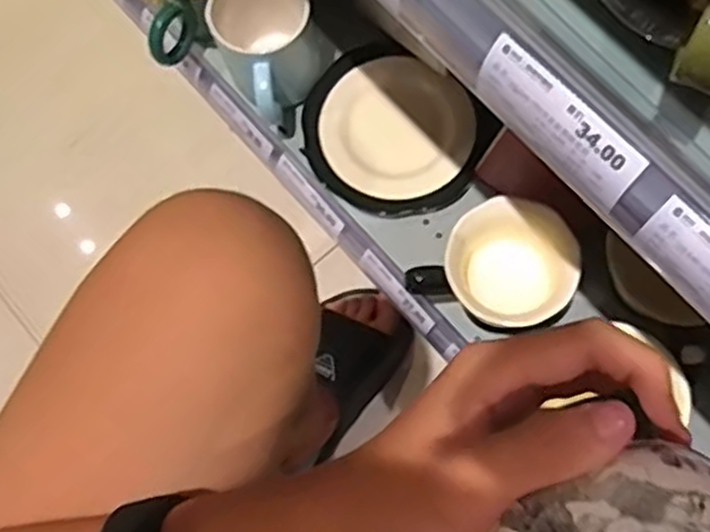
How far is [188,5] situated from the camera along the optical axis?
0.68 meters

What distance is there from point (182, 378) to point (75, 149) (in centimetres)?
83.8

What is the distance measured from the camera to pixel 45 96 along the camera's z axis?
1.05 m

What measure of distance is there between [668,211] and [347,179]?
39.3 centimetres

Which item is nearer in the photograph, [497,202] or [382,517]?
[382,517]

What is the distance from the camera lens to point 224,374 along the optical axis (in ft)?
1.00

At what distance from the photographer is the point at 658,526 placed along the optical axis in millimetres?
194

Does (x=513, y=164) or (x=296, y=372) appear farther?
(x=513, y=164)

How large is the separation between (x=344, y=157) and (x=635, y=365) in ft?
1.61

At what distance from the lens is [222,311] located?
302 millimetres

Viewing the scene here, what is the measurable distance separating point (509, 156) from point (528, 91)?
13.63 inches

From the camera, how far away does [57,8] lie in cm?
104.1

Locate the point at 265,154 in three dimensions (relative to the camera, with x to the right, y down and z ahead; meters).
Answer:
(-0.081, -0.103, 0.723)

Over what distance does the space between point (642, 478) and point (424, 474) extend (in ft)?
0.21

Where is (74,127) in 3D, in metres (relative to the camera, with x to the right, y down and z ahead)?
(-0.371, -0.182, 1.052)

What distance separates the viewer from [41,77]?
104.9 centimetres

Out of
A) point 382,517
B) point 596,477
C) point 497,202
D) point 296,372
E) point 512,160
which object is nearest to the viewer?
point 596,477

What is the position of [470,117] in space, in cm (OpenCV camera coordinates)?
(10.3, -12.8, 66.0)

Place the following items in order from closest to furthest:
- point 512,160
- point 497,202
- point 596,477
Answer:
1. point 596,477
2. point 497,202
3. point 512,160

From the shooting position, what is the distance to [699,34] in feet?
0.81

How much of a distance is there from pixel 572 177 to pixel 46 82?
886mm

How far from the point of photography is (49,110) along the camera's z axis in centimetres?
105.4
